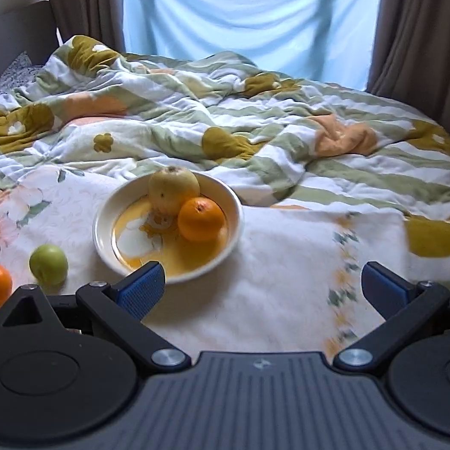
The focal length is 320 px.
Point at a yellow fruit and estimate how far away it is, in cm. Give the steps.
Location: (174, 186)
Opposite edges: (152, 205), (190, 171)
Apparent size = √((190 - 152)² + (205 - 171)²) = 51 px
True size ≈ 6.8 cm
Distance from the camera = focal length · true size / apparent size = 320 · 6.8 / 51 = 42.7 cm
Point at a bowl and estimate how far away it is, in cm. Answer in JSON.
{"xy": [212, 187], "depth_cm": 45.0}
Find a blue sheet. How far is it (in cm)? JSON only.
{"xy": [300, 12], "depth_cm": 131.1}
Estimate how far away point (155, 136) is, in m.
0.85
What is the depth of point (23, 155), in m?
0.82
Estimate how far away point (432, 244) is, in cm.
53.9
